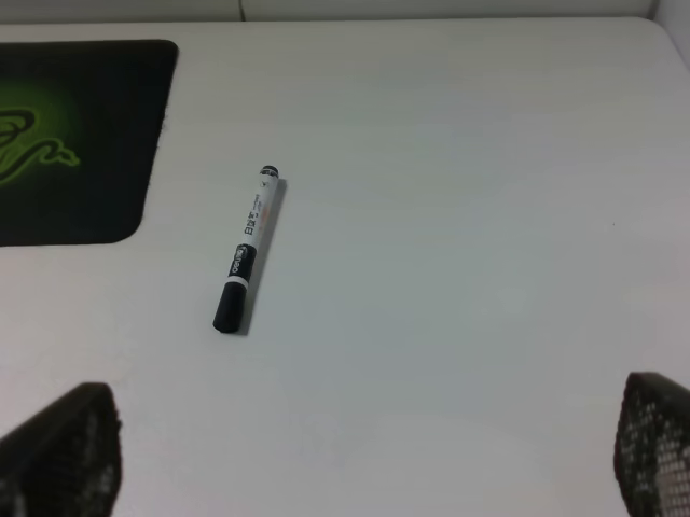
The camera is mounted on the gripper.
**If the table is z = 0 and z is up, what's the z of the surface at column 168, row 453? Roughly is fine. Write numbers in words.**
Zero centimetres.

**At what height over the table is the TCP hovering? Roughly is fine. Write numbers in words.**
Twenty-four centimetres.

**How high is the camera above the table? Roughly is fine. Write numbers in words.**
Thirty-six centimetres.

